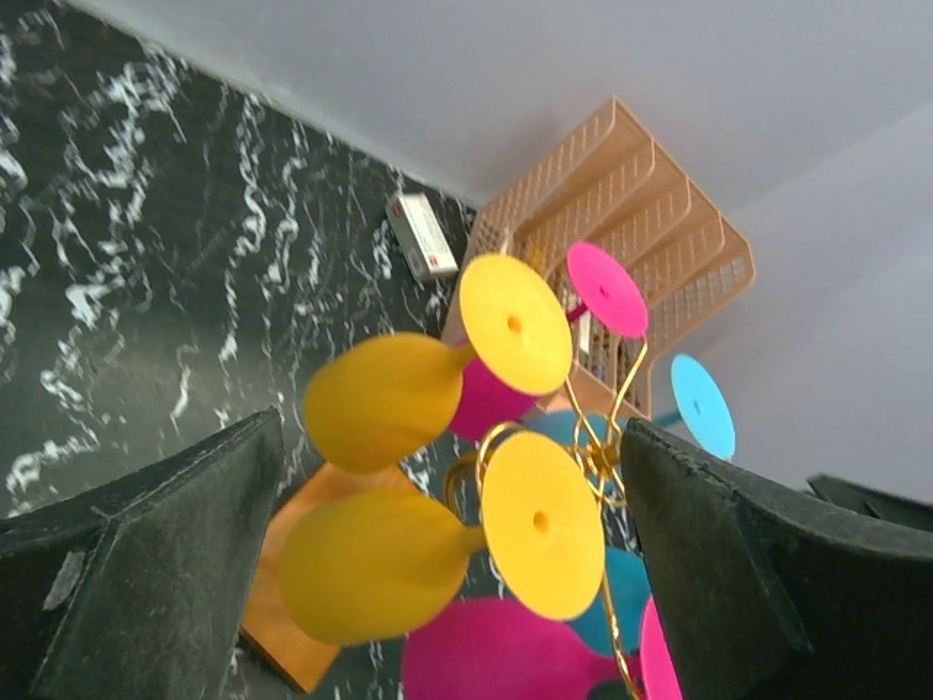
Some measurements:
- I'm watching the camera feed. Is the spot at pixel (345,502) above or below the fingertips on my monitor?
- The spot at pixel (345,502) appears below the fingertips in the picture.
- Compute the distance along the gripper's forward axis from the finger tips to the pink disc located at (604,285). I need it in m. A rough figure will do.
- Close to 0.20 m.
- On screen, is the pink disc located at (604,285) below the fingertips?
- No.
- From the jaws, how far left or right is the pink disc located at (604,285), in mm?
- It comes to 100 mm right.
